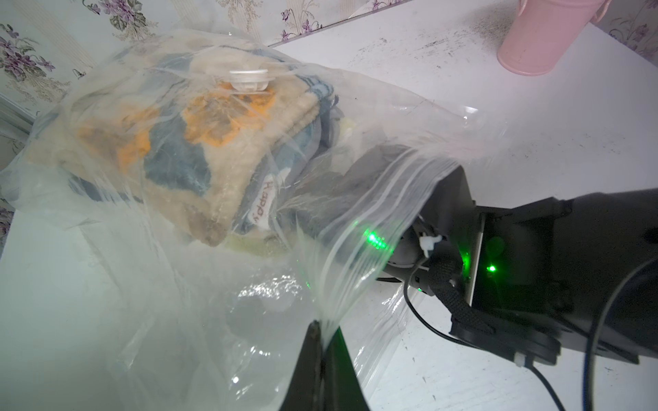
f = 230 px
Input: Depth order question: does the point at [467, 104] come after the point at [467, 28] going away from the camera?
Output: No
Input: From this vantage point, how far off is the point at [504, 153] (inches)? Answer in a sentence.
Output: Measured from the camera, the point at [504, 153] is 13.4 inches away.
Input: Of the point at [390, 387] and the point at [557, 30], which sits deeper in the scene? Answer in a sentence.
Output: As for the point at [390, 387] and the point at [557, 30], the farther away is the point at [557, 30].
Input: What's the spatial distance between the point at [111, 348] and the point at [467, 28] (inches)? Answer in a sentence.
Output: The estimated distance from the point at [467, 28] to the point at [111, 348] is 30.3 inches.
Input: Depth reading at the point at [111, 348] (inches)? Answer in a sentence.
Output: The point at [111, 348] lies at roughly 11.4 inches from the camera.
